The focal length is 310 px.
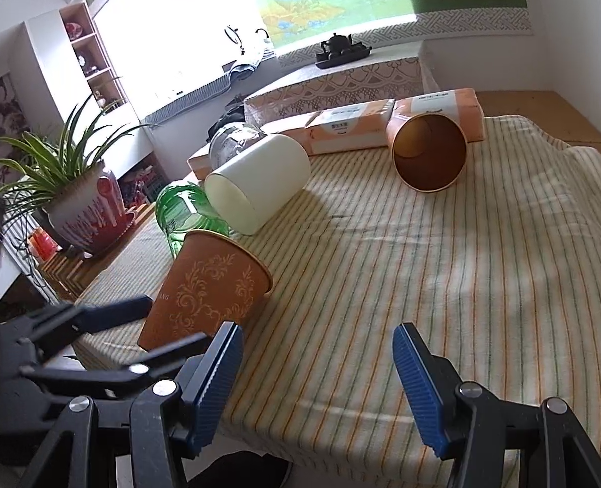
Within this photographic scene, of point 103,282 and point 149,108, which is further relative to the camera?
point 149,108

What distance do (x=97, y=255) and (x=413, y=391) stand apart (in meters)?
0.600

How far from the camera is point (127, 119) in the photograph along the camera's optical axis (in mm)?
2312

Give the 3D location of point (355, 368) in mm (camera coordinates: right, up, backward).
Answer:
(31, -71, -165)

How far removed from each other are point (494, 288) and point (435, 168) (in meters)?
0.167

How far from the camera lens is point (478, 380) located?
0.126 meters

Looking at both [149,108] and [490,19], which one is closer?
[490,19]

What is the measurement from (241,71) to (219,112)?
434mm

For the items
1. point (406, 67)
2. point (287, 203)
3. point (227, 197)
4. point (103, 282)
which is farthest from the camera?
point (406, 67)

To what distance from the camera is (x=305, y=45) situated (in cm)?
154.3

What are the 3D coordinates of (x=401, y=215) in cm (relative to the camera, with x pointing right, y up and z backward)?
(8.7, 2.5, -25.5)

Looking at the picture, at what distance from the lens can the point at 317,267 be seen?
243 mm

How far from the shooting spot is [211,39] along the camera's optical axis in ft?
7.728

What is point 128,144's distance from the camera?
2356mm

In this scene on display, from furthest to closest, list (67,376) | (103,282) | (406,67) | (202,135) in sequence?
(202,135) > (406,67) > (103,282) > (67,376)

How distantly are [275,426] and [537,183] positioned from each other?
28.1 centimetres

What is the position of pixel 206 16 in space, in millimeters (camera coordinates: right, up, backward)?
(-898, 2100, -2189)

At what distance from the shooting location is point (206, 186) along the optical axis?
30.2 cm

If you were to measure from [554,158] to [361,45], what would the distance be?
3.833 ft

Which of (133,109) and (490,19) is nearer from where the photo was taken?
(490,19)

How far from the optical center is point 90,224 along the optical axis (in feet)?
1.511

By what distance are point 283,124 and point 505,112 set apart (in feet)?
3.817

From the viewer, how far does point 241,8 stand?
6.779ft
